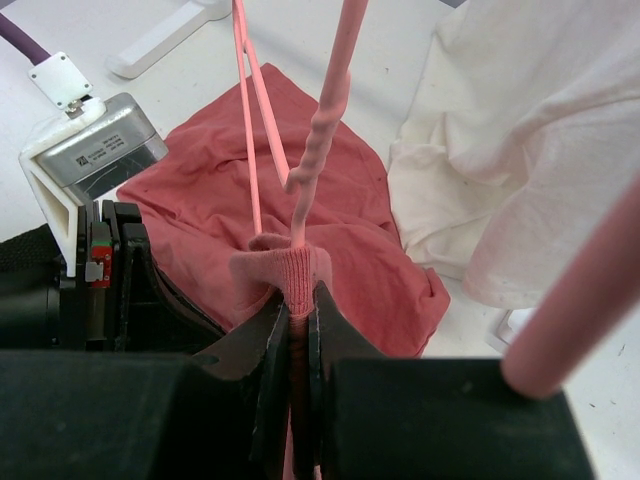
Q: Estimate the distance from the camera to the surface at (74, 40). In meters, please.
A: Approximately 0.546 meters
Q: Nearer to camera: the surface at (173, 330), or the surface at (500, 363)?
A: The surface at (500, 363)
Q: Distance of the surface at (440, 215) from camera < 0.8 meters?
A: Yes
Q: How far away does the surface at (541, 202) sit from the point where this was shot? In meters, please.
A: Approximately 0.215 meters
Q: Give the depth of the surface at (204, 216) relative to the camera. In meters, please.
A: Approximately 0.438 meters
